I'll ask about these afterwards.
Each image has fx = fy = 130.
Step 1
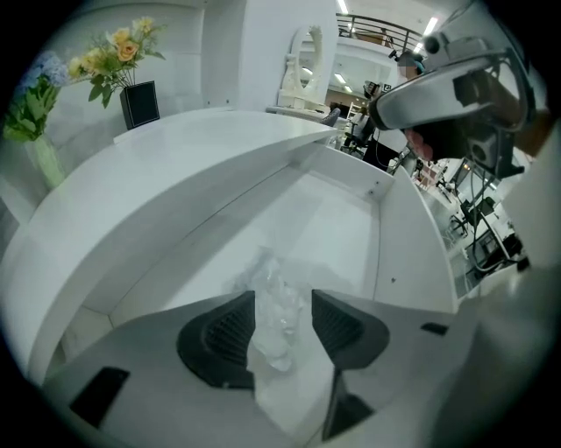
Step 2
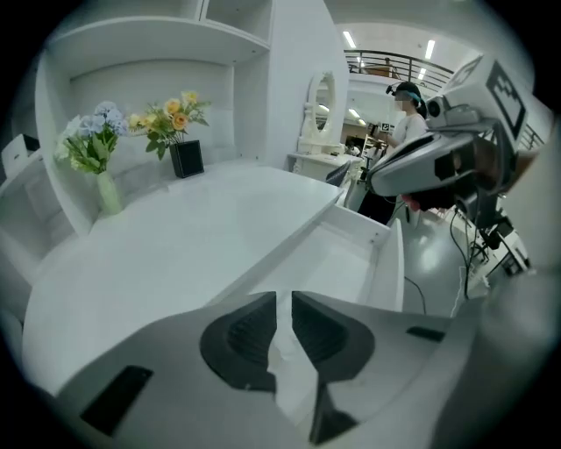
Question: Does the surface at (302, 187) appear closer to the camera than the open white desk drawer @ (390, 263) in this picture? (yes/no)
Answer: No.

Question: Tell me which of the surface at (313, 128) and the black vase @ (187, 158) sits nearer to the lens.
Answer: The black vase @ (187, 158).

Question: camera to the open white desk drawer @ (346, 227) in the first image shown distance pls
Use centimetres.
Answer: 23.6 cm.

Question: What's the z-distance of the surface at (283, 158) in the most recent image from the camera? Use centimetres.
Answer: 100.9 cm.

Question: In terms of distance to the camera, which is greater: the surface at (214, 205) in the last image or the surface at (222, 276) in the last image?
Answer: The surface at (214, 205) in the last image.

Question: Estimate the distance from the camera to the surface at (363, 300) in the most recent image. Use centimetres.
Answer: 24.8 cm.

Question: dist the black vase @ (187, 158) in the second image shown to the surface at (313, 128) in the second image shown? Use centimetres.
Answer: 115.6 cm.

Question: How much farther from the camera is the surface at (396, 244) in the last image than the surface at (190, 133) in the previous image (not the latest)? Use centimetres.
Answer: 12.6 cm.

